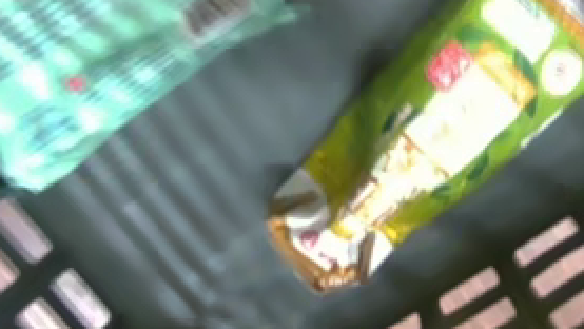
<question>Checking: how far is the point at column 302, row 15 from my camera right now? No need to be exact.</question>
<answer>It's 27 cm away.</answer>
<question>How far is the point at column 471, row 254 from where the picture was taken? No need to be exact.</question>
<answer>About 28 cm.</answer>
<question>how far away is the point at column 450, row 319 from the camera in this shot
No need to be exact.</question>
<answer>Maybe 26 cm.</answer>
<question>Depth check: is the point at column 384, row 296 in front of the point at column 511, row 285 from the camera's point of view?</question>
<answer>No.</answer>
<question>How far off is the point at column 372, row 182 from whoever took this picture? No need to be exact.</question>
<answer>Roughly 24 cm from the viewpoint.</answer>
